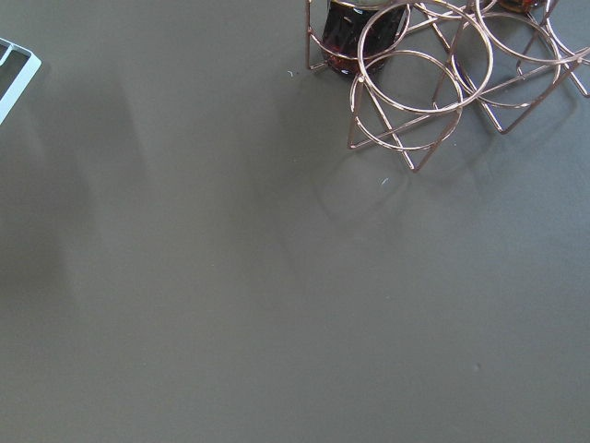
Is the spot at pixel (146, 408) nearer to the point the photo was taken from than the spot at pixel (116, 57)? Yes
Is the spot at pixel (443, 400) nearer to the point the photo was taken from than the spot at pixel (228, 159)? Yes
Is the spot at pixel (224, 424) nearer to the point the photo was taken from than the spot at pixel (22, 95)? Yes
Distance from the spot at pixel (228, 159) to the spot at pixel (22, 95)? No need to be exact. 21 centimeters
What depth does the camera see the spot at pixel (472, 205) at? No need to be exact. 37 centimeters
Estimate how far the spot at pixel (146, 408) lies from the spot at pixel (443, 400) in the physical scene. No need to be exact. 23 centimeters
